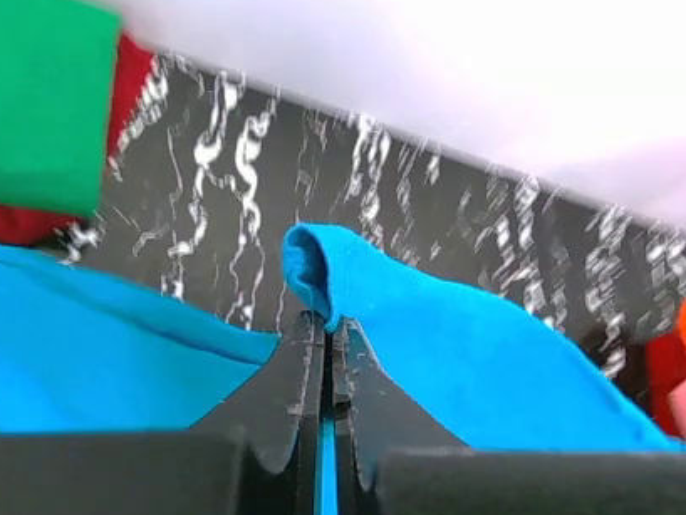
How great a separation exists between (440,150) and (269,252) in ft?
0.850

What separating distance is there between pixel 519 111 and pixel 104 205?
1.397 feet

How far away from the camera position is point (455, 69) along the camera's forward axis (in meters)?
0.634

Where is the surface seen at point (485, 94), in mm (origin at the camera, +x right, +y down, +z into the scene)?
(146, -166, 666)

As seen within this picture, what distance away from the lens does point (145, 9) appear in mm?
591

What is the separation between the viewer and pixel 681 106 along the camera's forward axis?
652 mm

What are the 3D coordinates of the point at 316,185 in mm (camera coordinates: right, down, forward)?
(-28, -74, 673)

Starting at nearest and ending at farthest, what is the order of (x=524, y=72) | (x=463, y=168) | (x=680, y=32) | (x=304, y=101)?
(x=680, y=32) → (x=524, y=72) → (x=304, y=101) → (x=463, y=168)

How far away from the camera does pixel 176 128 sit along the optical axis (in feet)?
2.057

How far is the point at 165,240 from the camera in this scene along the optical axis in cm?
58.5

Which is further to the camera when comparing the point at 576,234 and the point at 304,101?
the point at 576,234

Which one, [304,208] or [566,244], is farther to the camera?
[566,244]

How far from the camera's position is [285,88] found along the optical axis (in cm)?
68.7

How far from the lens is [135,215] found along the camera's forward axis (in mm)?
581

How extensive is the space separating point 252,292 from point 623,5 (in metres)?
0.404

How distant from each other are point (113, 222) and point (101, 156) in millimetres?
76

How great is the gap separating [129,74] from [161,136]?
0.210 ft

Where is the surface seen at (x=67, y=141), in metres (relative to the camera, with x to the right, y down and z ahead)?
(-0.213, -0.090, 0.502)

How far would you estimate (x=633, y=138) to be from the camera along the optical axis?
2.335 feet

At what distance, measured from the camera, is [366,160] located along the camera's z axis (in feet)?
2.335

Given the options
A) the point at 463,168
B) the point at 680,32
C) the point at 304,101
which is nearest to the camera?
the point at 680,32

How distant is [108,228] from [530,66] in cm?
41.7
